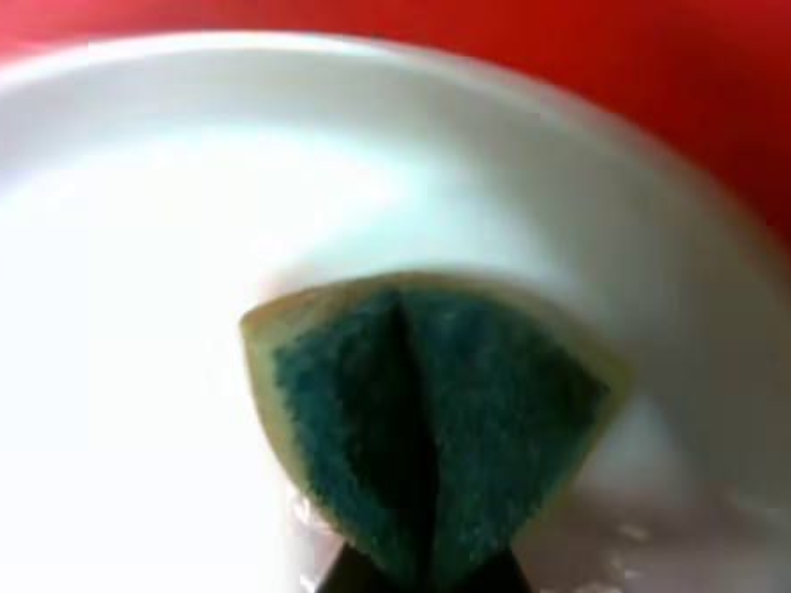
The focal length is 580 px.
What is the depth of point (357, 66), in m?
0.079
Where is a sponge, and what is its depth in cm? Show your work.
Position in the image: (440, 390)
Edge pixels: (315, 502), (506, 284)
Size in pixels = √((506 − 315)² + (502 − 284)²) = 290 px
Physical size ≈ 4.1 cm
Distance = focal length × physical size / size in pixels = 580 × 4.1 / 290 = 8.2 cm
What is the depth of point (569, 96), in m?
0.084
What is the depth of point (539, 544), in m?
0.097
